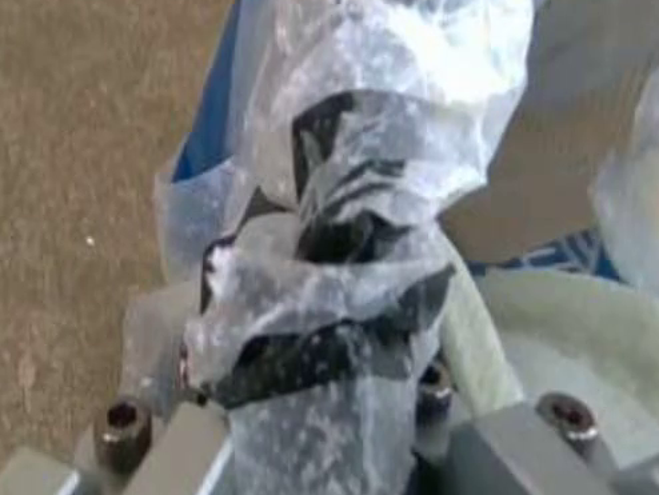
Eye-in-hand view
How far from the camera would you say the point at (76, 52) is, in inches?
Around 17.2 inches.

Quick one: depth of the point at (123, 102), in inches?
I'd say 17.1 inches.

Report the depth value at the point at (96, 318). I need it in inches.
Its depth is about 14.6 inches.

At what distance from the camera does the point at (58, 312) appear, in inches?
I'd estimate 14.3 inches.

Depth estimate for the point at (187, 43), please. I need it in inches.
Looks like 18.8 inches.

How far from the point at (66, 366) is the point at (123, 102), in inches?
Roughly 6.0 inches.

Report the point-to-point distance between the point at (187, 43) and the point at (96, 318). I need it in inches.
Just about 7.3 inches.

